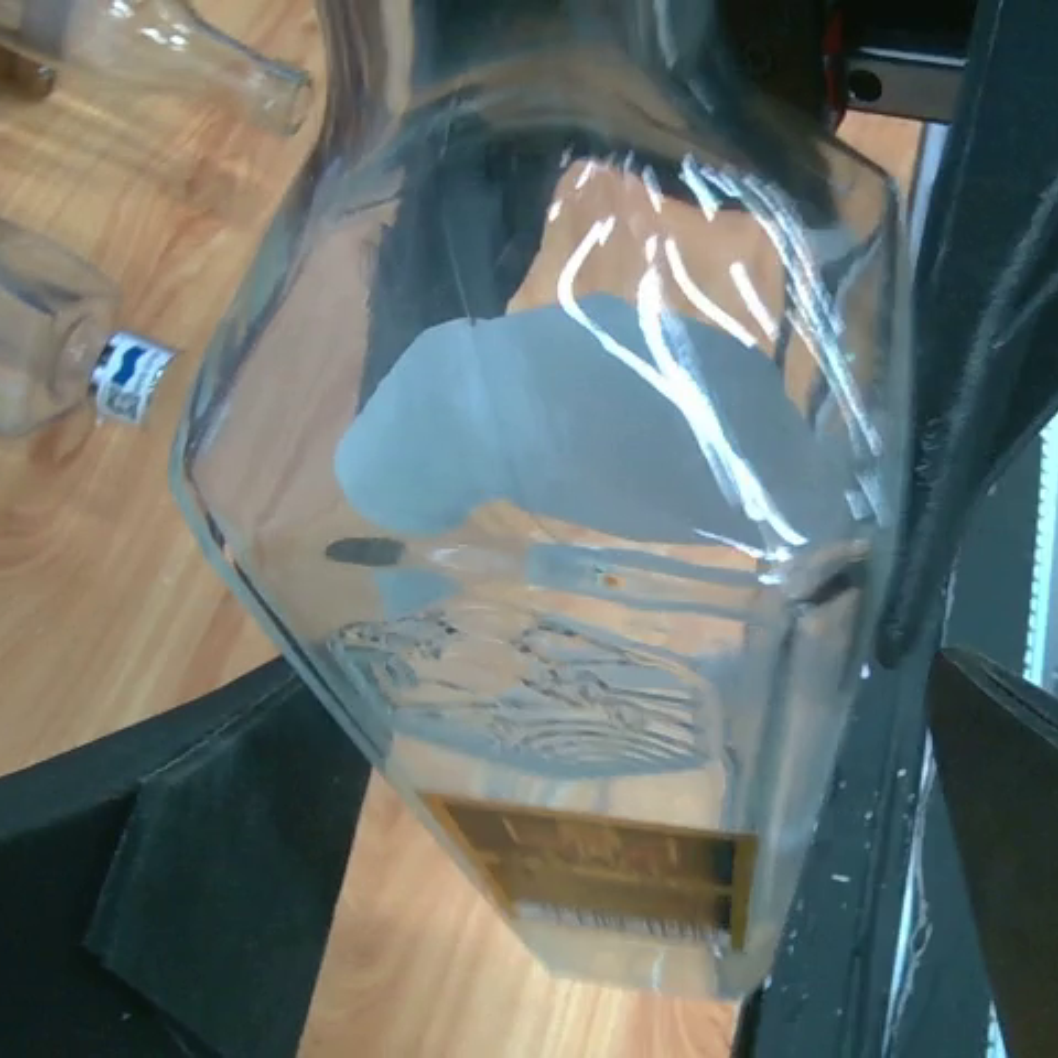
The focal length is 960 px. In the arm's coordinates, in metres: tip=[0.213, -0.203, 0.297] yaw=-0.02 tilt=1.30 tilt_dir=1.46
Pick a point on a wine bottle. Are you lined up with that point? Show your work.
Wine bottle: at (591, 441)
Where the gripper would land if it went straight down: (655, 657)
Error right in the picture ≈ -0.028 m
Error up in the picture ≈ -0.007 m, after correcting for the viewing angle (in raw pixels, the point is above the landing spot)
Picture right, in the arm's axes = (cos(yaw), sin(yaw)) = (cos(-0.02), sin(-0.02)) = (1.000, -0.020)
Picture up, in the arm's axes = (-sin(yaw), cos(yaw)) = (0.020, 1.000)
Move = error right × picture right + error up × picture up = -0.028 × (1.000, -0.020) + (-0.007) × (0.020, 1.000) = (-0.028, -0.006) m
Target = tip + move = (0.213, -0.203) + (-0.028, -0.006) = (0.185, -0.209) m
Length of the move = √((-0.028)² + (-0.006)²) = 0.029 m
Lined up (within 0.02 m)? 0.029 ≥ 0.02, so no
